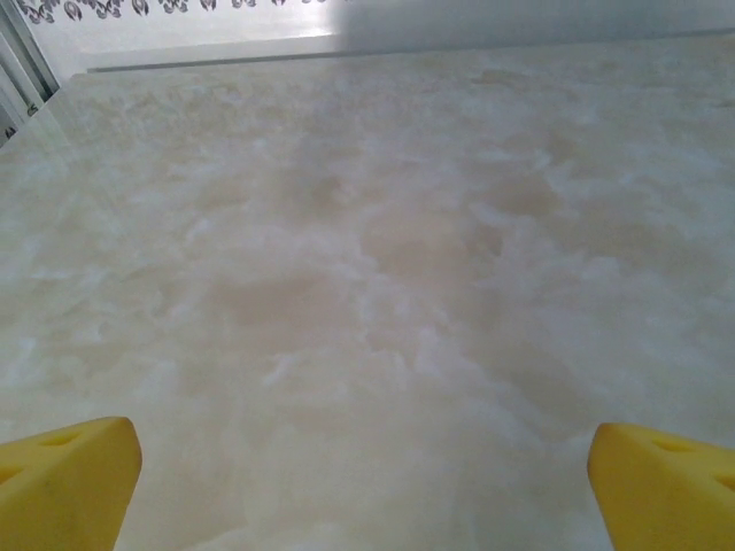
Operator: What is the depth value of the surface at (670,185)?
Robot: 0.246m
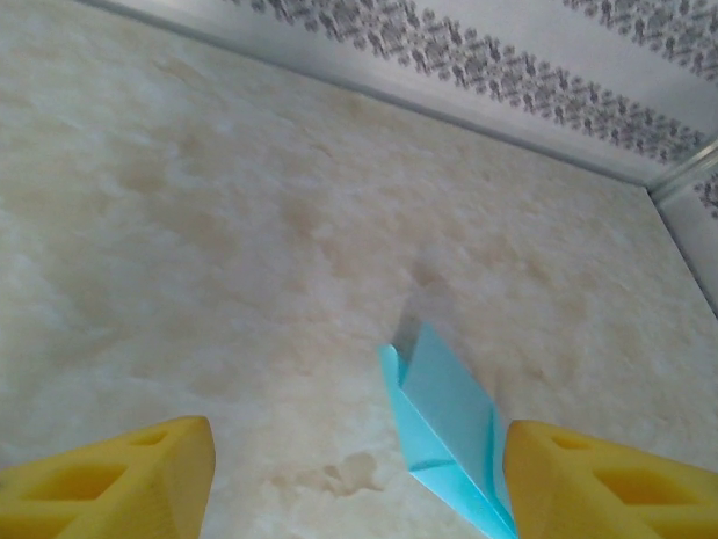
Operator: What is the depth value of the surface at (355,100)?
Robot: 0.544m
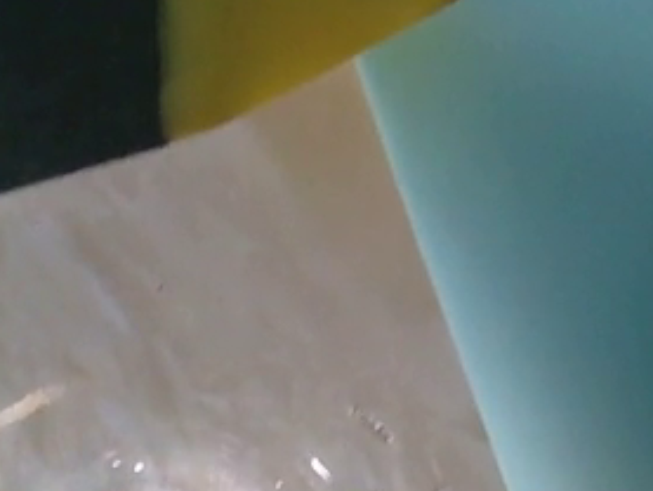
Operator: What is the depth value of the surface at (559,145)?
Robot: 0.100m
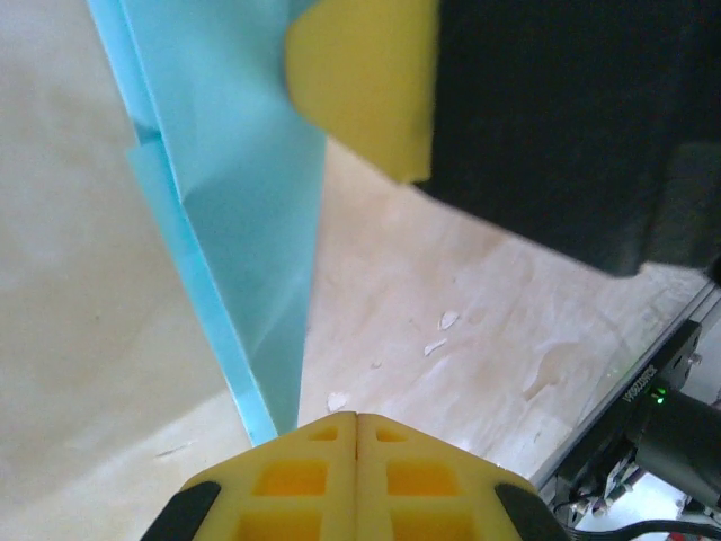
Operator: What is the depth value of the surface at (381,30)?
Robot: 0.060m
